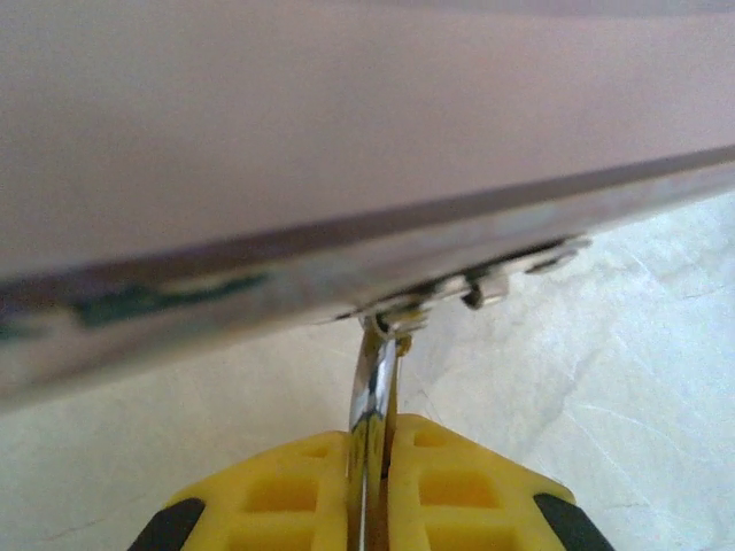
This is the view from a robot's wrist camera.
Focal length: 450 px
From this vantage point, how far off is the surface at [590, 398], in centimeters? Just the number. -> 15.3
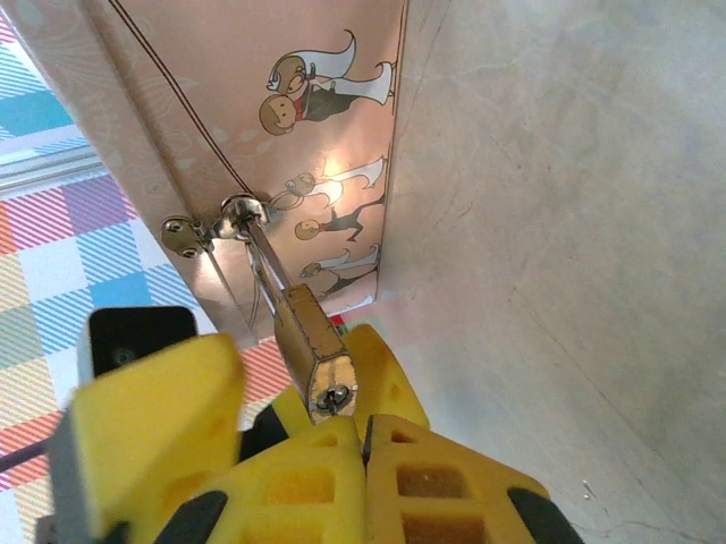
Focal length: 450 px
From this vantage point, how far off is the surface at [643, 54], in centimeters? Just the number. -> 5.6
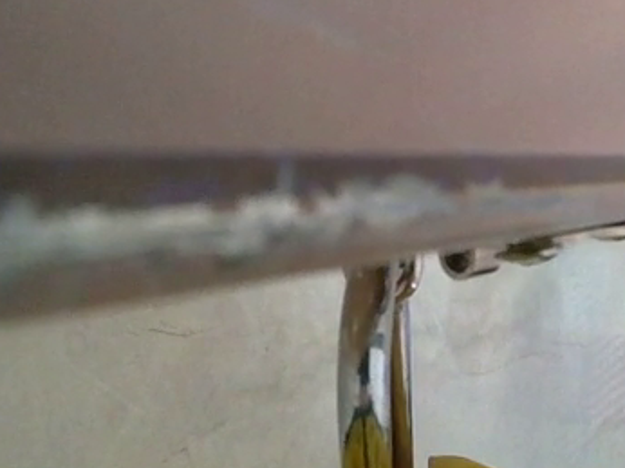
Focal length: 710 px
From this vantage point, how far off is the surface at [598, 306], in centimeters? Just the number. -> 39.9
